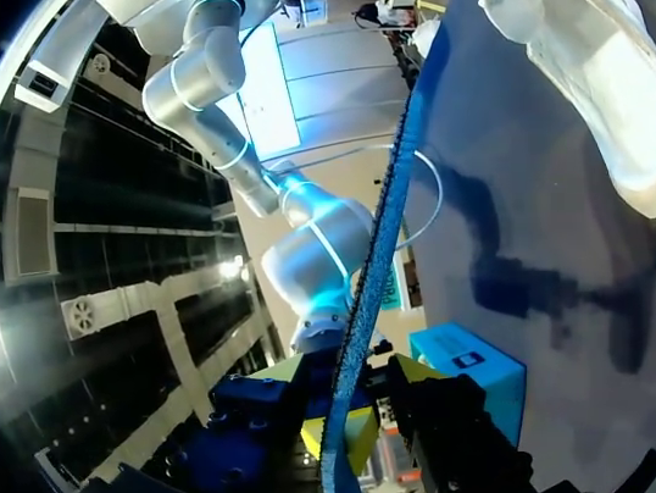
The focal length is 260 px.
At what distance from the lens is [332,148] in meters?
2.089

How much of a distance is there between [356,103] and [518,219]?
7.133 ft

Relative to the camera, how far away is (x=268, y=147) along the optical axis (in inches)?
73.64

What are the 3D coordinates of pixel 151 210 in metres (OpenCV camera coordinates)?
(-3.622, -0.765, 4.354)

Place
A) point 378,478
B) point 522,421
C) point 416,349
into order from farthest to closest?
point 378,478, point 416,349, point 522,421

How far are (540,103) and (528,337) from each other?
34.7 cm

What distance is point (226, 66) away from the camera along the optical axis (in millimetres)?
314

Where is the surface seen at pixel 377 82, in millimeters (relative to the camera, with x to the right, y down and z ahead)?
(431, -1561, 2055)

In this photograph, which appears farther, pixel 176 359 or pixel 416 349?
pixel 176 359

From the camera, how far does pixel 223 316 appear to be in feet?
19.586

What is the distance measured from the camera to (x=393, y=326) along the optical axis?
98.53 inches

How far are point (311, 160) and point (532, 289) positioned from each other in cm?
201.4

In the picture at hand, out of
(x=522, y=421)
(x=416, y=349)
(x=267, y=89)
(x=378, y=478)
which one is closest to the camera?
(x=522, y=421)

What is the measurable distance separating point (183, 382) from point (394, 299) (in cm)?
494.6

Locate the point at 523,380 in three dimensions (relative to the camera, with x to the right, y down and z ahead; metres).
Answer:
(0.333, 0.230, 0.304)

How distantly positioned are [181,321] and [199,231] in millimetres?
2168

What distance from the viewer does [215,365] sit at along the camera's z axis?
5.214m

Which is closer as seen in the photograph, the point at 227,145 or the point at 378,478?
the point at 227,145

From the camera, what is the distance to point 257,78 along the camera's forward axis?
4.991ft

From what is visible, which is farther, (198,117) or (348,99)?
(348,99)

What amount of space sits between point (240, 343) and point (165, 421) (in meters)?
3.122

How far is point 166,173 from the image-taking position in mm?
4805

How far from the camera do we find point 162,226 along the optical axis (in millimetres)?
4603
